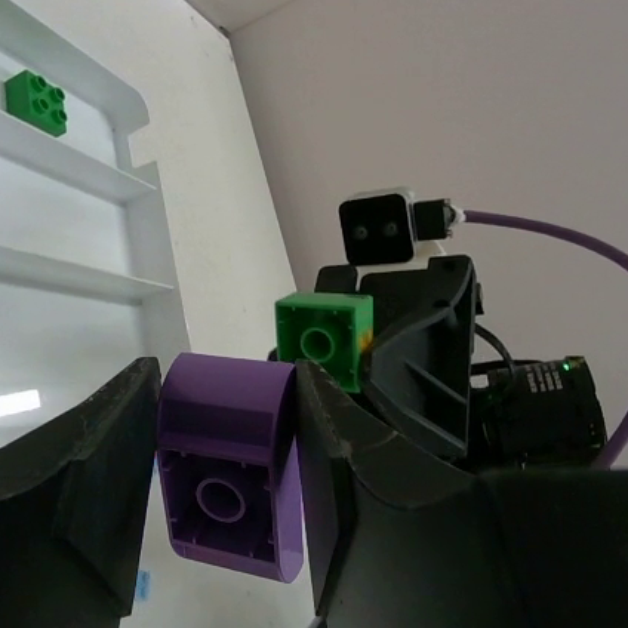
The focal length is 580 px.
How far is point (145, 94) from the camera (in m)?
0.541
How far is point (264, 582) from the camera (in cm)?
48.9
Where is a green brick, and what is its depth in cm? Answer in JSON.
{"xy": [325, 329], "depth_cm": 21.5}
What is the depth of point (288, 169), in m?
0.818
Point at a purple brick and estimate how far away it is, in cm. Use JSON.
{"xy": [230, 477], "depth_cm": 14.3}
